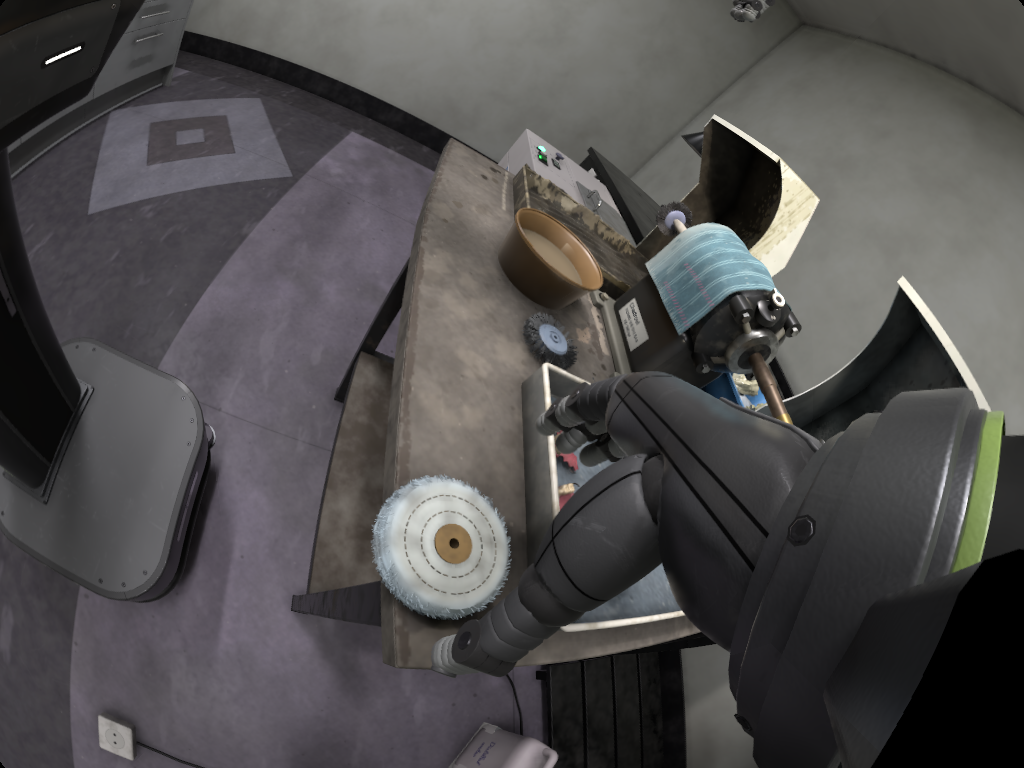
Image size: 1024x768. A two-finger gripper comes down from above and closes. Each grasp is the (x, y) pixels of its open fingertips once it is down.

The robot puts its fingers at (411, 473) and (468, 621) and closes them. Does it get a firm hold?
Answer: Yes

